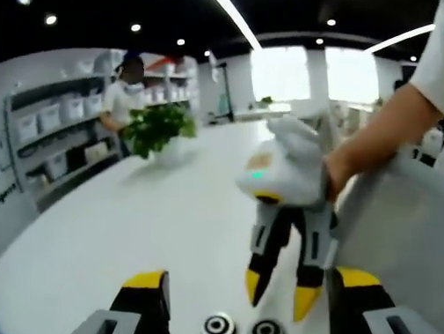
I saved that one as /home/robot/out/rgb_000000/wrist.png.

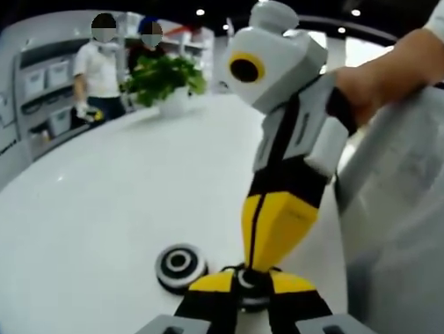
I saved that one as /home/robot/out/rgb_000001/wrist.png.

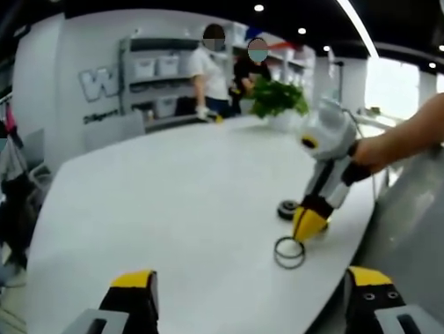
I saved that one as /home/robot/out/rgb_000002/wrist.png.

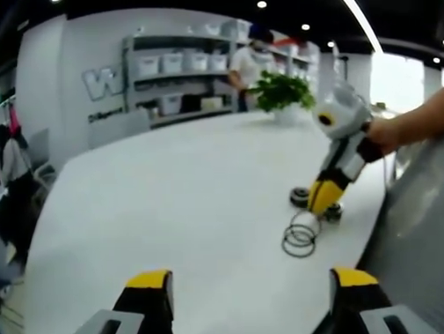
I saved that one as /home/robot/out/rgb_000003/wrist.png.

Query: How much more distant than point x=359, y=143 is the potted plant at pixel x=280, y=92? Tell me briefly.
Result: It's 0.667 metres farther away.
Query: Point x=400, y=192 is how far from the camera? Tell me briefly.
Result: About 0.253 metres from the camera.
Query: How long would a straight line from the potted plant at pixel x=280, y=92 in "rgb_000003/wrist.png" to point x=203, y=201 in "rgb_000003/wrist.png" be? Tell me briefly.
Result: 0.764 metres
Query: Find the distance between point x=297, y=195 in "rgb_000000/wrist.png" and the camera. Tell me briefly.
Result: Around 0.140 metres.
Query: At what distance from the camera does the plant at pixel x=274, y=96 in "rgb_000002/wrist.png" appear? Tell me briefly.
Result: Looks like 0.883 metres.
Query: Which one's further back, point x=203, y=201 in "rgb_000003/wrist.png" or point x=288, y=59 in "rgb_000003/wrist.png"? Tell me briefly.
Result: The farther one is point x=288, y=59 in "rgb_000003/wrist.png".
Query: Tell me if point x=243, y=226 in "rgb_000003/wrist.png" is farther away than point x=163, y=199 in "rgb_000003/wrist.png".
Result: no
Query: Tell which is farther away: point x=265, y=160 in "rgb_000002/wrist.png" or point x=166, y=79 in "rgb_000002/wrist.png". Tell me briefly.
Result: Looks like point x=166, y=79 in "rgb_000002/wrist.png".
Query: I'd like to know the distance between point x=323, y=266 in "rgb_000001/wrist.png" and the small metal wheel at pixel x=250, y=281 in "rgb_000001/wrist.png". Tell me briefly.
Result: That's roughly 0.072 metres.
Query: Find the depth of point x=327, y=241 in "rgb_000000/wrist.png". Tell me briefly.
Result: About 0.143 metres.
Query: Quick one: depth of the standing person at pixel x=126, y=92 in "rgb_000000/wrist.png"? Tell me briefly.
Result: It's about 1.438 metres away.
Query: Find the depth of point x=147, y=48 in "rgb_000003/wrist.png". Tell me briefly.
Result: 2.123 metres from the camera.
